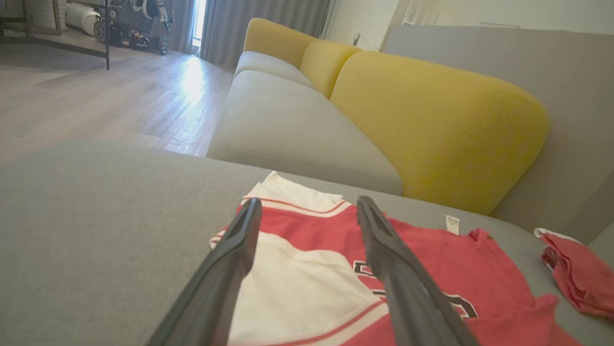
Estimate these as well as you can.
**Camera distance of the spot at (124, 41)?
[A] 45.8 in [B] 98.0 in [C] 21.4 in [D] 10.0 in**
[B] 98.0 in

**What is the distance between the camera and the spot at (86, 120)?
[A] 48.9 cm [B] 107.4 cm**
[B] 107.4 cm

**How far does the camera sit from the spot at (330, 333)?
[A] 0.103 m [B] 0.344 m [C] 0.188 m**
[C] 0.188 m

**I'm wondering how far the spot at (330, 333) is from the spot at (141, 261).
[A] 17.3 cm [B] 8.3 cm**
[A] 17.3 cm

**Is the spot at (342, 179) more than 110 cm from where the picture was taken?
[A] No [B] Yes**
[A] No

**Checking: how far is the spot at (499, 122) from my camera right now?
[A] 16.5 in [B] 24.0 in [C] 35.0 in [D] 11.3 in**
[B] 24.0 in

